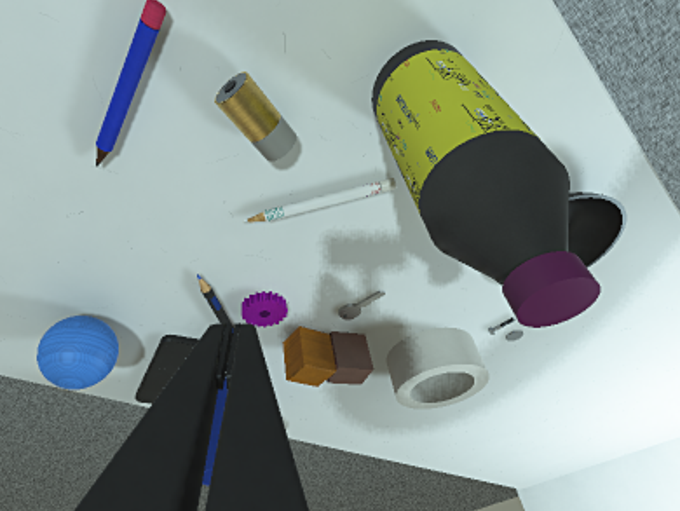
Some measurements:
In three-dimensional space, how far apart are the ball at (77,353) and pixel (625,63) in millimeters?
1275 mm.
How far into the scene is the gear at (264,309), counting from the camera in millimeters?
406 mm.
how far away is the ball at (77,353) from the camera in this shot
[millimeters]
341 mm.
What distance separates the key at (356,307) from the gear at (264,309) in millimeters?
97 mm.
